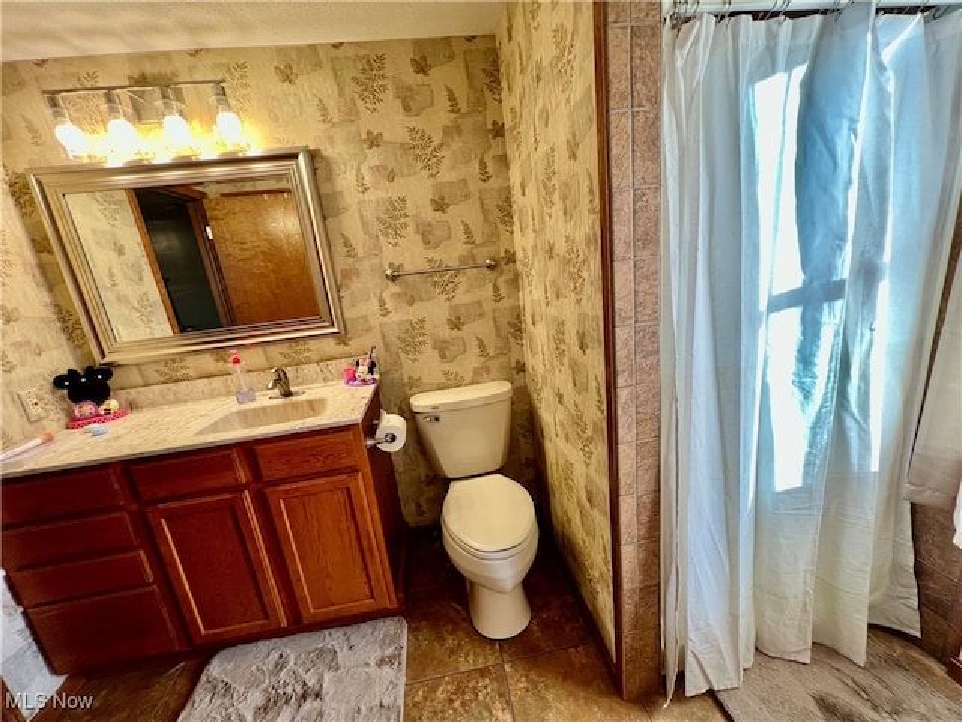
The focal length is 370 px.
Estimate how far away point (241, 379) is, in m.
1.635
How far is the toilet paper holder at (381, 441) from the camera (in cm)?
147.9
